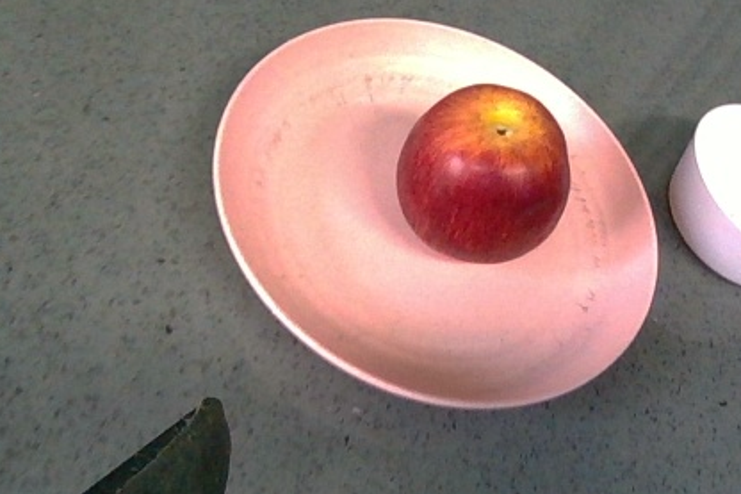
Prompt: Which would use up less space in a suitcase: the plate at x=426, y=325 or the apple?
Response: the apple

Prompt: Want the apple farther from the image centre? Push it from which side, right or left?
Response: left

